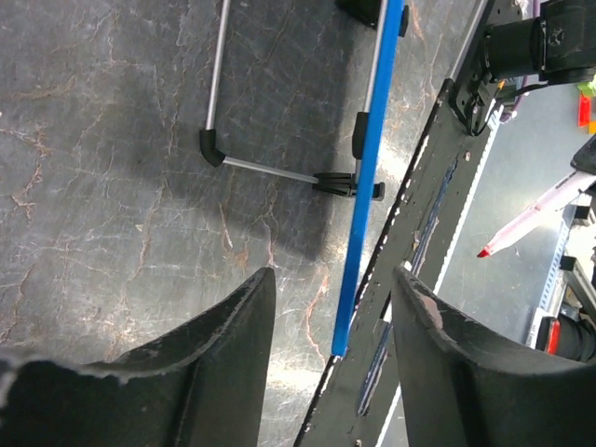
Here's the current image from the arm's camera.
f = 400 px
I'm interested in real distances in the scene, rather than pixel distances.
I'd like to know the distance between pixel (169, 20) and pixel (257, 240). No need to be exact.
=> It comes to 16 centimeters.
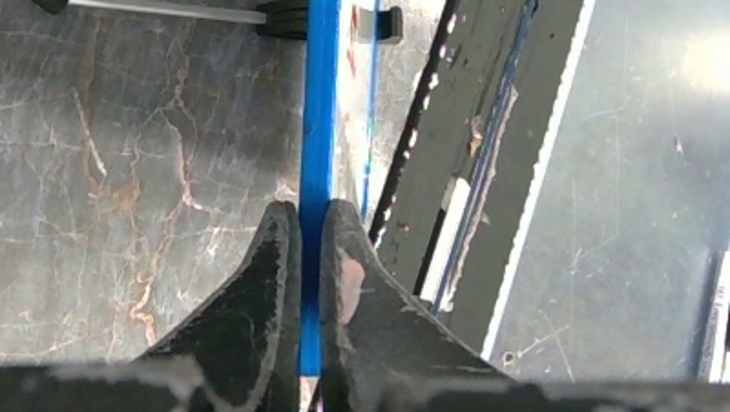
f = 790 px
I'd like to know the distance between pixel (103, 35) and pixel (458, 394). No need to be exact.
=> It comes to 27 centimeters.
